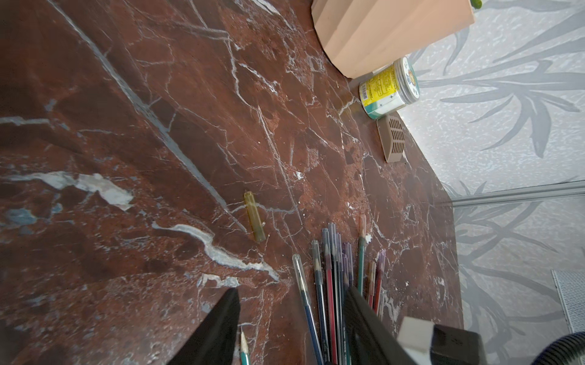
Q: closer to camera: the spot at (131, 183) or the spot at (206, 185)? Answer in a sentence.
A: When the spot at (131, 183) and the spot at (206, 185) are compared by distance to the camera, the closer is the spot at (131, 183).
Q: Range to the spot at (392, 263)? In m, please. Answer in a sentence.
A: The camera sees the spot at (392, 263) at a depth of 0.381 m.
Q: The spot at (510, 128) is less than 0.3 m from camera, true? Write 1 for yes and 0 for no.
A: 0
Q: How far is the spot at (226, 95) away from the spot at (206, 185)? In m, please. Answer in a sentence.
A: Between the spot at (226, 95) and the spot at (206, 185), the distance is 0.092 m.
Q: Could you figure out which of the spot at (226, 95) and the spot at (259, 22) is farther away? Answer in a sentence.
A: Between the spot at (226, 95) and the spot at (259, 22), the greater distance from the camera belongs to the spot at (259, 22).
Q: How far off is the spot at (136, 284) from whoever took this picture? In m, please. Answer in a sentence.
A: Looking through the camera, the spot at (136, 284) is about 0.137 m away.
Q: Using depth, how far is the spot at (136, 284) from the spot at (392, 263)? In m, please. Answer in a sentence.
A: Measured point to point, the spot at (136, 284) and the spot at (392, 263) are 0.388 m apart.
